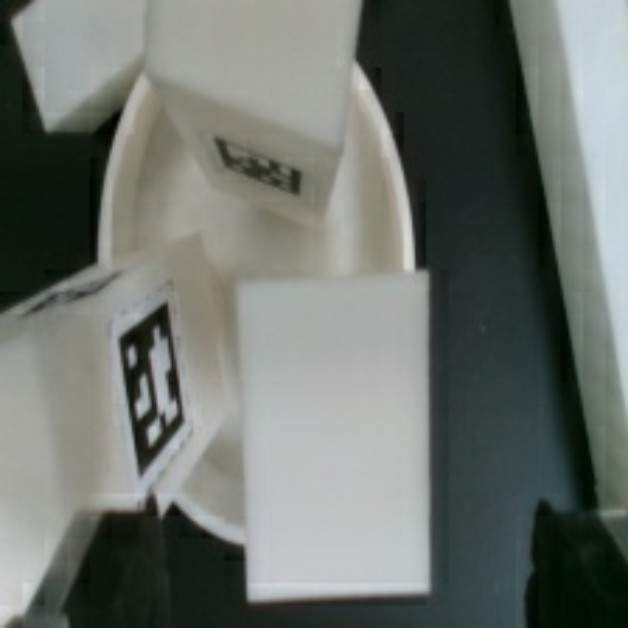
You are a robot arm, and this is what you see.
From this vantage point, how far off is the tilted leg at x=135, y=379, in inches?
About 4.1 inches.
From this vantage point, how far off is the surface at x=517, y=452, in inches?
About 7.2 inches.
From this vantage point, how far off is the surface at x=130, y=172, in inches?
About 5.9 inches.
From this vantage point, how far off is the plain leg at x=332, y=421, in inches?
About 3.2 inches.
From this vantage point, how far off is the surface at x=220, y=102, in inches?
About 3.0 inches.
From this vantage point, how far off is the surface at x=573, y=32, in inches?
About 5.3 inches.
